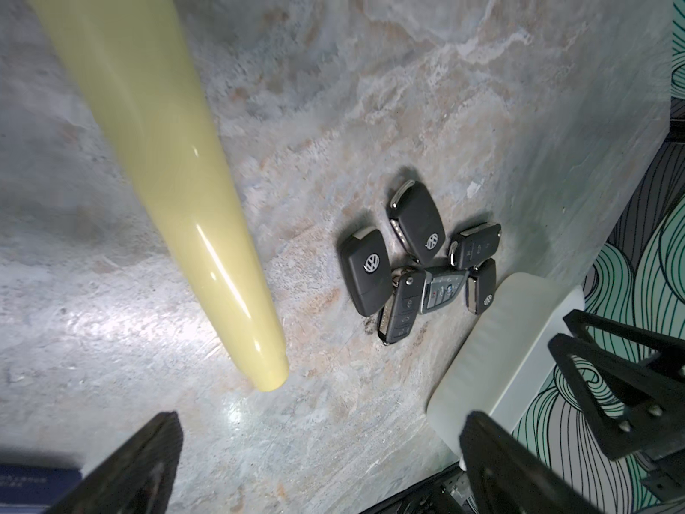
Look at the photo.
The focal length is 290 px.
Question: If a strip of tape covers one side edge of the picture far enough to hide the pale yellow tapered rod at column 119, row 43 but not the car key at column 399, row 313, which edge is it on: right or left?
Answer: Left.

Question: If the photo were a map with north at the top, would the car key at column 399, row 313 be south of the pale yellow tapered rod at column 119, row 43?
Answer: Yes.

Question: In which direction, leftward or rightward from the camera, would a sideways sweep of the pale yellow tapered rod at column 119, row 43 bring it into contact with the car key at column 399, row 313?
Answer: Rightward.

Question: Sorting objects by depth in ascending order, with depth measured from the camera, which comes first, the car key at column 399, row 313 or the pale yellow tapered rod at column 119, row 43?
Answer: The pale yellow tapered rod.

Question: If the camera's near clipping plane were pushed steadily outward, which of the car key at column 399, row 313 or the pale yellow tapered rod at column 119, row 43 would get clipped first?
Answer: The pale yellow tapered rod.

